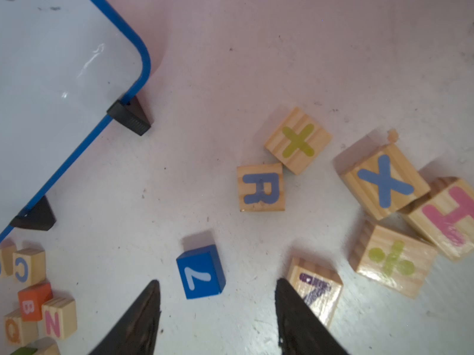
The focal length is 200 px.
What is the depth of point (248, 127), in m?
0.149
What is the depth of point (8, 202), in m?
0.184
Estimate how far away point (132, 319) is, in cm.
7.0
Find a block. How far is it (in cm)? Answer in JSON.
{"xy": [299, 138], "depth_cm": 12.5}
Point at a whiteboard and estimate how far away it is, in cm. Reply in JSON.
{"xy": [65, 63], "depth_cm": 12.6}
